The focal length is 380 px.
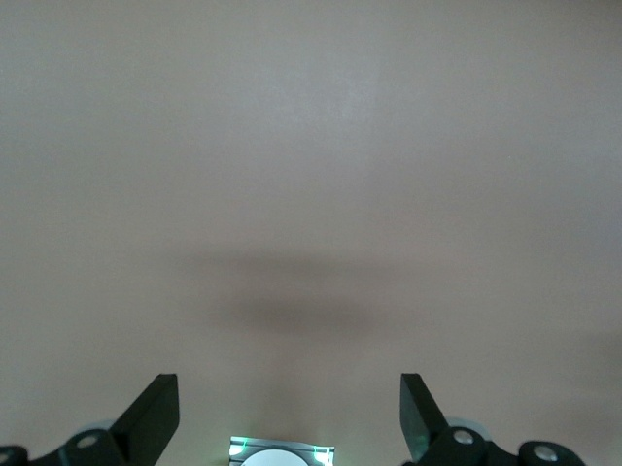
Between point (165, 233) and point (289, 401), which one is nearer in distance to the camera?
point (165, 233)

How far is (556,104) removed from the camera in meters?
0.58

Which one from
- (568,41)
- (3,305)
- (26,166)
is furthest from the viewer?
(3,305)

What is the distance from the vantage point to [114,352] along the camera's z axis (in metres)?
0.67

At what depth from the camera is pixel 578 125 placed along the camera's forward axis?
585 millimetres

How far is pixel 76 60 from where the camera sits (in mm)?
572

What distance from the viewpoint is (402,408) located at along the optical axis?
0.15 metres

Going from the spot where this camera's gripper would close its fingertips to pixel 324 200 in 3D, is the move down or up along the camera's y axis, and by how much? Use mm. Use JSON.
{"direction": "up", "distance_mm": 122}

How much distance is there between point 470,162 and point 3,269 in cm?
79.9

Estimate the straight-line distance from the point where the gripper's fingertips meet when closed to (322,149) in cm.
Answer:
47.5

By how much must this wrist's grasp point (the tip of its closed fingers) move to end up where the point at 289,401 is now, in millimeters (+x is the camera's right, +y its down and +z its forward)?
(-35, 236, 516)

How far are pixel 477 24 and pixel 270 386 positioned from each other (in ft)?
2.23

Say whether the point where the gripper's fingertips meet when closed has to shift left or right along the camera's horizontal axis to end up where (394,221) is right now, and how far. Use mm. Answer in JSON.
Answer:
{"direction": "right", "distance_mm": 141}

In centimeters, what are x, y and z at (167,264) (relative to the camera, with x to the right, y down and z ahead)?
(-24.6, 4.6, 63.3)

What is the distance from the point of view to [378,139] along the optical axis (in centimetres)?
59.1

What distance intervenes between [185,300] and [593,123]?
72.0 centimetres

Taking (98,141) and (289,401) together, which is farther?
(289,401)

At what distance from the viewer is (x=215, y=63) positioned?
0.57m

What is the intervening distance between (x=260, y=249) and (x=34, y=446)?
1.899 feet

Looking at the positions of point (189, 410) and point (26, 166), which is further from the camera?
point (189, 410)

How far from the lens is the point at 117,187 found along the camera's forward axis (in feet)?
2.00

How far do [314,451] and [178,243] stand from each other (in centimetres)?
45.9

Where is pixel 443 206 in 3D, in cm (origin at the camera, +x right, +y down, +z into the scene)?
(21.0, -5.0, 61.1)

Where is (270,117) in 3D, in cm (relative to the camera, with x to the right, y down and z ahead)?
(-6.8, -18.6, 58.6)

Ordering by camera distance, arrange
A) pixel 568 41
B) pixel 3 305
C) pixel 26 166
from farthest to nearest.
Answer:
pixel 3 305 > pixel 26 166 > pixel 568 41

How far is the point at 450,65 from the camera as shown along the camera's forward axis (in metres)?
0.57

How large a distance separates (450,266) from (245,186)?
0.36m
